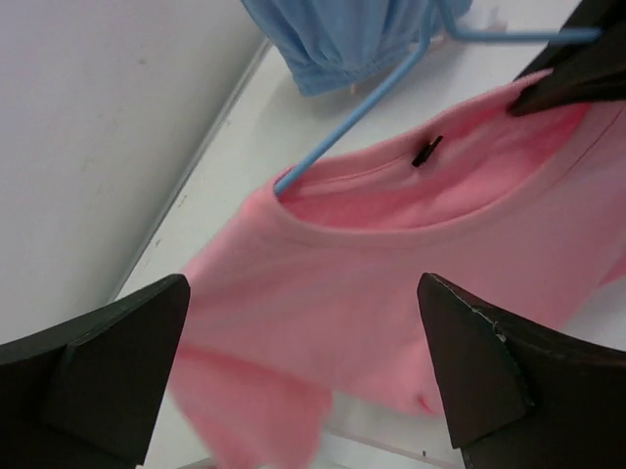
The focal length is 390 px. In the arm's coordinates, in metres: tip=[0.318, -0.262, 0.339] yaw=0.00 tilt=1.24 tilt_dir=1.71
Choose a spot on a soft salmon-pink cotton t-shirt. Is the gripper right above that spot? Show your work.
Soft salmon-pink cotton t-shirt: pixel (303, 312)
Where the gripper would land: (385, 316)
Offset right in the picture: about -0.047 m
Offset up in the picture: about 0.001 m
Picture right, in the arm's axes = (cos(yaw), sin(yaw)) = (cos(0.00), sin(0.00)) = (1.000, 0.000)
Picture up, in the arm's axes = (-sin(yaw), cos(yaw)) = (0.000, 1.000)
Move = offset right * picture right + offset up * picture up = -0.047 * (1.000, 0.000) + 0.001 * (0.000, 1.000) = (-0.047, 0.001) m
Target = tip + move = (0.318, -0.262) + (-0.047, 0.001) = (0.271, -0.261) m
Length of the move = sqrt((-0.047)^2 + 0.001^2) = 0.047 m
Lined up (within 0.02 m)? 0.047 >= 0.02, so no
